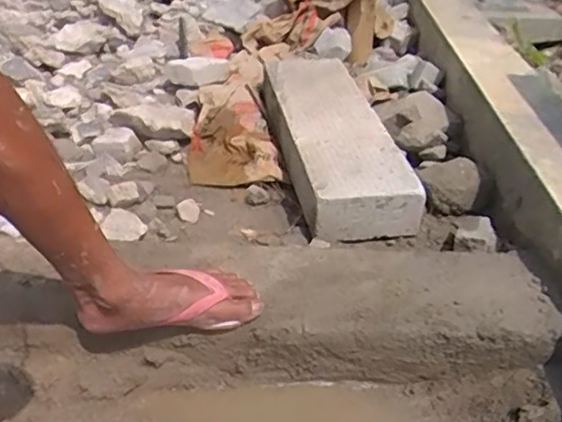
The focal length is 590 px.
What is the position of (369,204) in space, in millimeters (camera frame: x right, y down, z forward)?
(150, -11, 1000)

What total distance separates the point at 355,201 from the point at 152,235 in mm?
372

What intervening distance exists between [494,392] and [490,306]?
11.8 cm

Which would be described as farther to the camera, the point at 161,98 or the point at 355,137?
the point at 161,98

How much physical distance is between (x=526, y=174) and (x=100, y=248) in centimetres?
73.4

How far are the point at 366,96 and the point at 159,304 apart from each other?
0.768 meters

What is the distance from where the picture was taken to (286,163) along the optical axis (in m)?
1.160

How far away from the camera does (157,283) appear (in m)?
0.775

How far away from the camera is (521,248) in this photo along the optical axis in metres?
1.023

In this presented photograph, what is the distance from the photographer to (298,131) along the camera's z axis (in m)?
1.133

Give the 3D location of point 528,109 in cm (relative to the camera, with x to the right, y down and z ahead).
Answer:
(51.9, -21.3, 123.2)

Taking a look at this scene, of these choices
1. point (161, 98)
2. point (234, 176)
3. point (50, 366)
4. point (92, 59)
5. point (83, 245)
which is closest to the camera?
point (83, 245)

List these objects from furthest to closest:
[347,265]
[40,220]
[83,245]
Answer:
1. [347,265]
2. [83,245]
3. [40,220]

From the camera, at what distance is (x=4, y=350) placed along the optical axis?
2.796ft

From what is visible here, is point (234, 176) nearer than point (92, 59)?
Yes

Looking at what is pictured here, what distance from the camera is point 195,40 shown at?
161.8 cm

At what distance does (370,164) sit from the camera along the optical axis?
1.060 metres

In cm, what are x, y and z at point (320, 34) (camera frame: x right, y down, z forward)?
(11.0, -48.7, 162.6)

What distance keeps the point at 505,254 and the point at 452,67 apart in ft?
2.179

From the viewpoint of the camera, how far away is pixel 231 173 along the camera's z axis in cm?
125.7

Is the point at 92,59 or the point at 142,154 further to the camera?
the point at 92,59

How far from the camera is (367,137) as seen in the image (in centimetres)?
111.9

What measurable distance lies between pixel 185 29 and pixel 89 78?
300 millimetres
